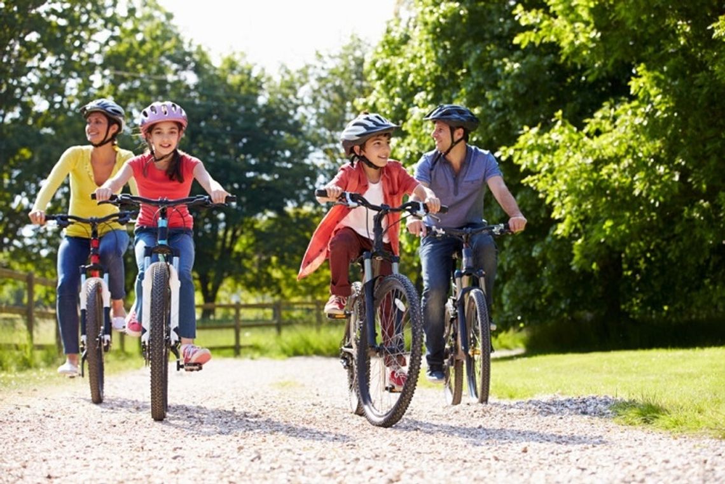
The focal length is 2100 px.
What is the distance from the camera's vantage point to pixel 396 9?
6366 cm

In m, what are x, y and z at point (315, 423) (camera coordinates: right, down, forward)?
(-0.27, 1.02, 11.73)

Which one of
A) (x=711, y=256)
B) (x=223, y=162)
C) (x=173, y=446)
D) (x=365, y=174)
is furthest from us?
(x=223, y=162)

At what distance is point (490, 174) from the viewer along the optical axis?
44.9ft

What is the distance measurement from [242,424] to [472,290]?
202 cm

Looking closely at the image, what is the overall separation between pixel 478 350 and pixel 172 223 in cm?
207

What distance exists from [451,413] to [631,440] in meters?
2.92

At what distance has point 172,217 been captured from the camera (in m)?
13.2

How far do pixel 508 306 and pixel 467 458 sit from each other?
90.7 ft

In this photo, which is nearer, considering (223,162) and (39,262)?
(39,262)

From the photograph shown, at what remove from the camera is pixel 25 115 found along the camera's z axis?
58330mm

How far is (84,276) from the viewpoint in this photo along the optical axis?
14.4m

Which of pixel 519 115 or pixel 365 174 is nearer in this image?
pixel 365 174

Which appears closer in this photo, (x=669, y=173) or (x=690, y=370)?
(x=690, y=370)

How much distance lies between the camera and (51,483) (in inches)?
311

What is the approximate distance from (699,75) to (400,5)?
37.1m

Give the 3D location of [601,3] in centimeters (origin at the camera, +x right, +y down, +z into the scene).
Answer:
(328, -327, 2875)

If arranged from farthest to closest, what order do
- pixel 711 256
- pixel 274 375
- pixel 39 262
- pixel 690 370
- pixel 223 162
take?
pixel 223 162
pixel 39 262
pixel 711 256
pixel 274 375
pixel 690 370

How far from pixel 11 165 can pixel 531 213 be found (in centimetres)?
2791

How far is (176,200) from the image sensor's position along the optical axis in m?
12.1

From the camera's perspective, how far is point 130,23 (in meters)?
69.6

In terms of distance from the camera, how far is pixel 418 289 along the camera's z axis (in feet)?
208

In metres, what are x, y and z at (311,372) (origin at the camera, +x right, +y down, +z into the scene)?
(-0.67, 1.71, 27.48)
